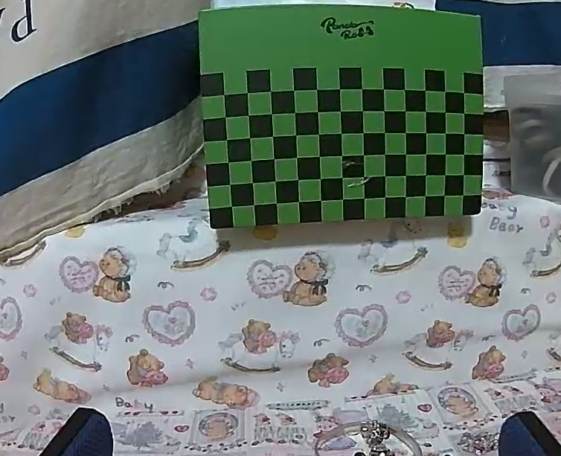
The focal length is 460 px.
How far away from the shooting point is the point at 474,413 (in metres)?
0.285

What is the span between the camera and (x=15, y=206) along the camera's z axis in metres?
0.274

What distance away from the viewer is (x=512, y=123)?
1.149 ft

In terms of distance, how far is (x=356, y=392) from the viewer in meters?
0.326

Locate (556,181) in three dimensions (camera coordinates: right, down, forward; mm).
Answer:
(224, -44, 325)

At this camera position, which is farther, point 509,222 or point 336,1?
point 509,222

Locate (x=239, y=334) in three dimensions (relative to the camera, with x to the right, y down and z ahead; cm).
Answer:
(-2.9, 7.2, 30.5)

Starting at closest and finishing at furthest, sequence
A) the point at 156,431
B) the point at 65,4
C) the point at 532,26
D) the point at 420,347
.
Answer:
1. the point at 65,4
2. the point at 156,431
3. the point at 420,347
4. the point at 532,26

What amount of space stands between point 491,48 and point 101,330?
418 millimetres

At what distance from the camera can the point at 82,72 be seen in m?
0.268

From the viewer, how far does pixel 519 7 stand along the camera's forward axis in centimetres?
36.9

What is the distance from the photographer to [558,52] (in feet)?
1.192

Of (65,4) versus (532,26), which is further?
(532,26)

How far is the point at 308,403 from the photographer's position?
0.319m

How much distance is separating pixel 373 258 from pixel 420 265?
3.5cm

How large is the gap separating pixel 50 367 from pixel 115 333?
0.067m

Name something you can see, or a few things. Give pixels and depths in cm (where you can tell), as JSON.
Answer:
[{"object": "clear tub", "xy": [553, 140]}, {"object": "silver charm bracelet", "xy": [368, 447]}, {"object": "green checkered tissue box", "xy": [342, 118], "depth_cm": 26.2}]

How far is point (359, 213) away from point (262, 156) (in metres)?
0.068
